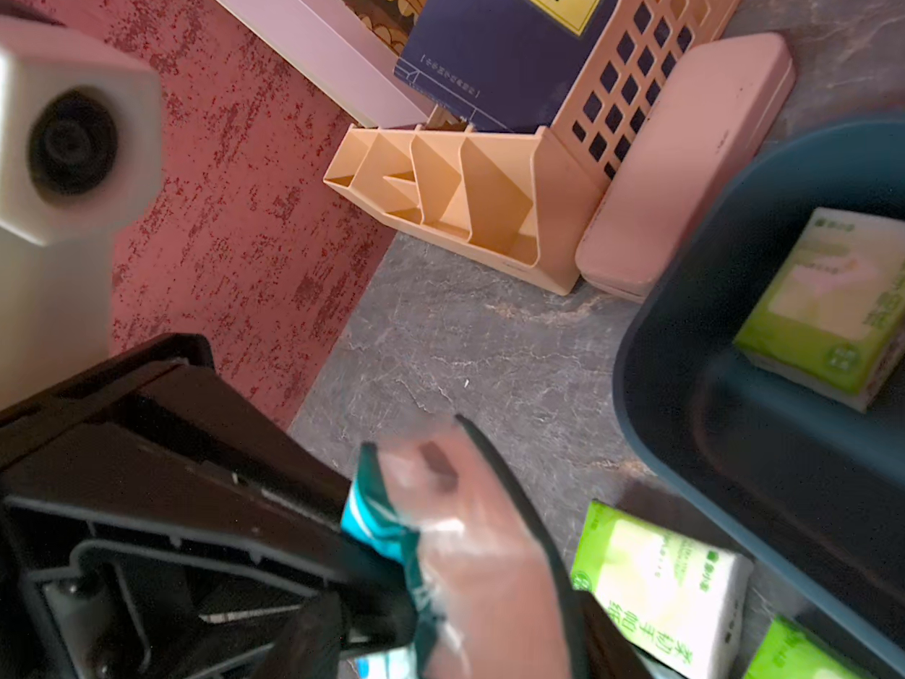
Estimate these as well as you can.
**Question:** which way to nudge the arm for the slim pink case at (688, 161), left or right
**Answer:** Right, I think.

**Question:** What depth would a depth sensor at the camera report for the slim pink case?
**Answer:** I'd estimate 29.5 cm.

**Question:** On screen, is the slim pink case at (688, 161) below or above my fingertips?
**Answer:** In the image, the slim pink case at (688, 161) is above the fingertips.

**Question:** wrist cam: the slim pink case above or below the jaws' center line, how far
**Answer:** Estimate: 4.9 cm up.

